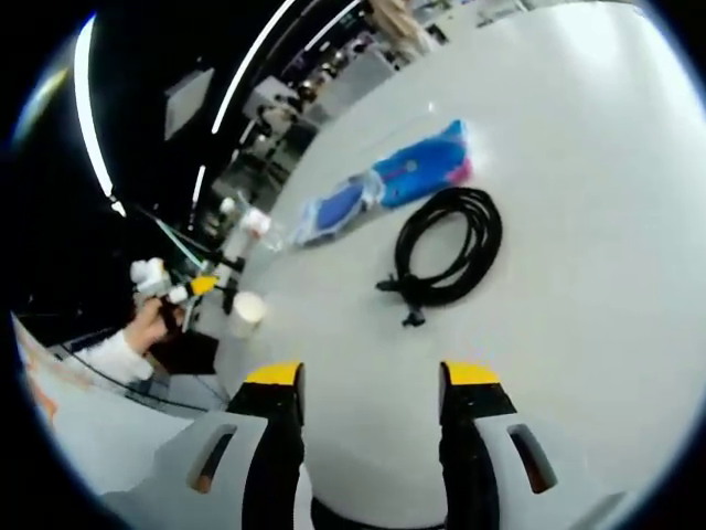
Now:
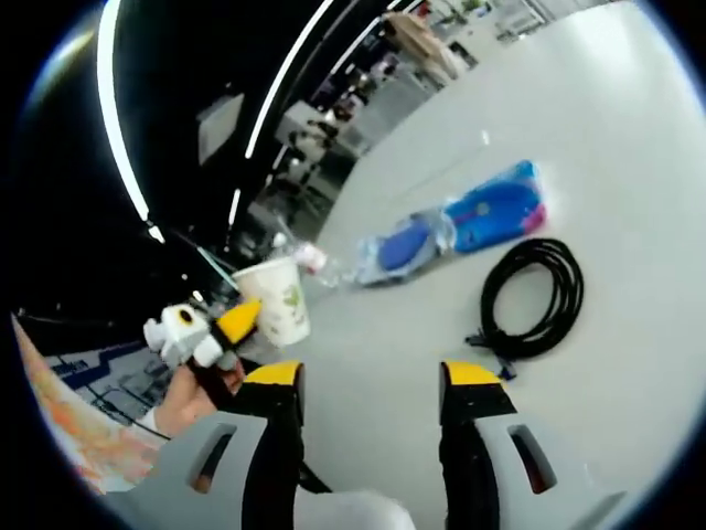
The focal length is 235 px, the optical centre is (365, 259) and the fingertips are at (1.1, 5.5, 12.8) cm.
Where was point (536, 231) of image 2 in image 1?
[459, 182]
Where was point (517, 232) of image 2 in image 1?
[441, 184]
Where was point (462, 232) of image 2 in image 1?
[390, 188]
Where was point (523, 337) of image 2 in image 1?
[433, 281]
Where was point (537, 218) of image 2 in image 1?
[462, 171]
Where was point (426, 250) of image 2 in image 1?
[356, 207]
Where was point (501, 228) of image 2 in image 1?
[425, 181]
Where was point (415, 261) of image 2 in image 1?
[346, 218]
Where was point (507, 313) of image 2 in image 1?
[421, 258]
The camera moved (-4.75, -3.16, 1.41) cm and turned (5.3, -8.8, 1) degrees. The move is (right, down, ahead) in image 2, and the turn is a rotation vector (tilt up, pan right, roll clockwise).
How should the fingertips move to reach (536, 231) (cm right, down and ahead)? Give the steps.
Match in image 1: (459, 182)
Lens distortion: too large to triangulate
Depth ≈ 19.5 cm
Right of the camera ≈ 17.8 cm
Down from the camera ≈ -2.9 cm
From the fingertips = (right, down, depth) − fingertips = (17.8, -2.9, 19.5) − (1.1, 5.5, 12.8) = (16.7, -8.4, 6.7) cm
Would closing now pinch that exact spot? no
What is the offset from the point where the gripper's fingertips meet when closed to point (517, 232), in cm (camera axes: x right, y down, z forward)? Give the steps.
Match in image 1: (441, 184)
Lens distortion: too large to triangulate
Depth ≈ 21.0 cm
Right of the camera ≈ 16.2 cm
Down from the camera ≈ -2.8 cm
From the fingertips = (right, down, depth) − fingertips = (16.2, -2.8, 21.0) − (1.1, 5.5, 12.8) = (15.1, -8.3, 8.2) cm
Would closing now pinch that exact spot? no
